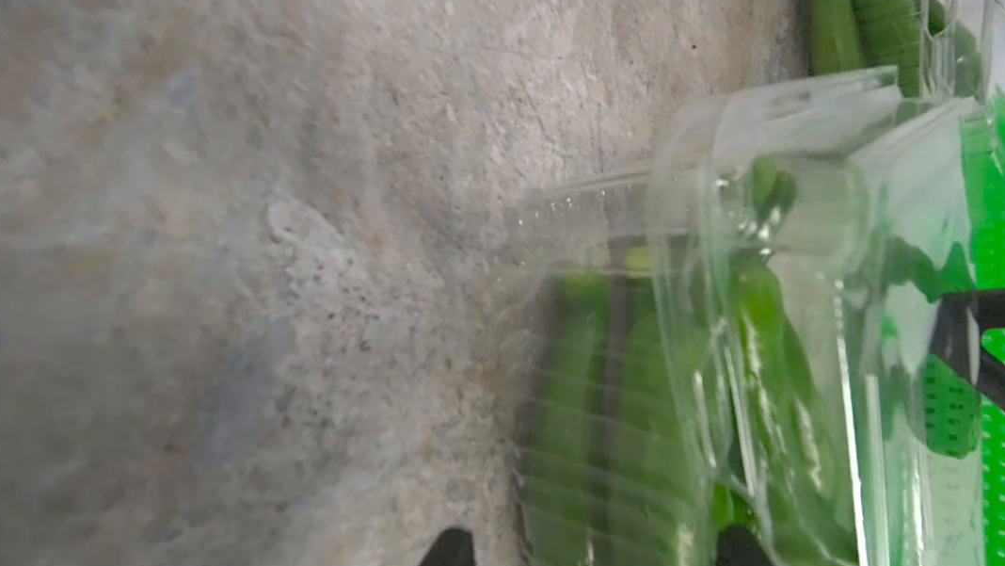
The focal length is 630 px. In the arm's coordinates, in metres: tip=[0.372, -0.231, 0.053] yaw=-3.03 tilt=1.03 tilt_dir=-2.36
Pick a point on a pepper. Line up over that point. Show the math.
Pepper: at (564, 496)
Spot straight below the gripper: (437, 493)
Gap right in the picture ≈ 0.023 m
Gap up in the picture ≈ -0.005 m
Picture right, in the arm's axes = (cos(yaw), sin(yaw)) = (cos(-3.03), sin(-3.03)) = (-0.994, -0.111)
Picture up, in the arm's axes = (-sin(yaw), cos(yaw)) = (0.111, -0.994)
Move = gap right × picture right + gap up × picture up = 0.023 × (-0.994, -0.111) + (-0.005) × (0.111, -0.994) = (-0.023, 0.002) m
Goal = tip + move = (0.372, -0.231) + (-0.023, 0.002) = (0.349, -0.229) m
Distance to move = √((-0.023)² + 0.002²) = 0.023 m
Lined up already (within 0.02 m)? 0.023 ≥ 0.02, so no
